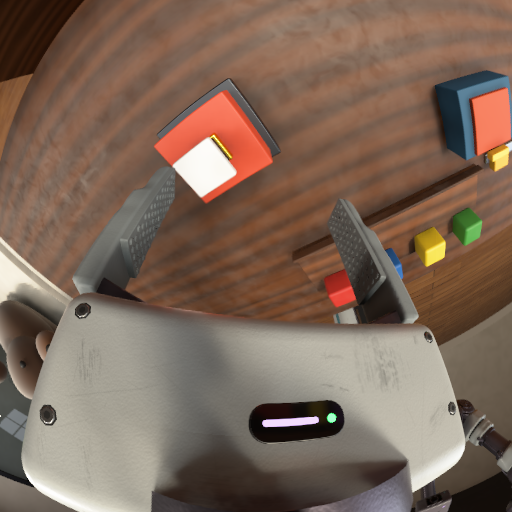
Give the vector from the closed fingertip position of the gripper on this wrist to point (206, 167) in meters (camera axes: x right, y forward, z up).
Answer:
(-0.041, 0.035, 0.035)

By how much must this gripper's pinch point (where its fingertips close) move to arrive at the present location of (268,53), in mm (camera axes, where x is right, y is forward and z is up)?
(13, 49, 193)

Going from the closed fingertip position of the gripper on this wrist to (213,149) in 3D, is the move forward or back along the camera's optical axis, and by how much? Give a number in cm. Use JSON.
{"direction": "forward", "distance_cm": 2.4}

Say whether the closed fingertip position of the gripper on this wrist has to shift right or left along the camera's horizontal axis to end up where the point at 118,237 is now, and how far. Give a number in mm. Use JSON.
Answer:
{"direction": "left", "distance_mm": 51}

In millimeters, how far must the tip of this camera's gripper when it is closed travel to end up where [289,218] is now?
223

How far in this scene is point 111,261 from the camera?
70 millimetres

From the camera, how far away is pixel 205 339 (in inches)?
1.71

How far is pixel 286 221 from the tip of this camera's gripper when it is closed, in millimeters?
225

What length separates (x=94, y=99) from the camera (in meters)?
0.204

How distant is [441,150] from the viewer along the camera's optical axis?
25.7cm

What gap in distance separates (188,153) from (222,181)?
3.8cm

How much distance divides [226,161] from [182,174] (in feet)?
0.129

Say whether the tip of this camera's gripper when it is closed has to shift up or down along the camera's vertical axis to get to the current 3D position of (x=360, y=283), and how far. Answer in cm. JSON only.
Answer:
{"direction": "down", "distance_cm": 5.2}

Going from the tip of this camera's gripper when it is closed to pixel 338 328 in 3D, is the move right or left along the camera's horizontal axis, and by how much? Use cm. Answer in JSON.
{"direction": "right", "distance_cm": 2.0}

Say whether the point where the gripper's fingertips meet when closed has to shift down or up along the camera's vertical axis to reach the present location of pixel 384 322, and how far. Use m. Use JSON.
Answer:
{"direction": "down", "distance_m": 0.063}

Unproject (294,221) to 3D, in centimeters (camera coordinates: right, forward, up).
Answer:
(6.2, 36.1, 5.5)

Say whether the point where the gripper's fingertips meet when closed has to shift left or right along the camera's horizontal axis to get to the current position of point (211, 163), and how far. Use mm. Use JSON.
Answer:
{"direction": "left", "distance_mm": 37}

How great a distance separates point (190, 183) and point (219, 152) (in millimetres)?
38

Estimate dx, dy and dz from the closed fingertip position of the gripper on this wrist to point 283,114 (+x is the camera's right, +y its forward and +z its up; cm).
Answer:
(3.3, 10.4, 13.7)

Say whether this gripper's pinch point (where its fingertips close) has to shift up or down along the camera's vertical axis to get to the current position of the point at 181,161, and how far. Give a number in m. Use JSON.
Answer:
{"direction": "up", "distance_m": 0.040}
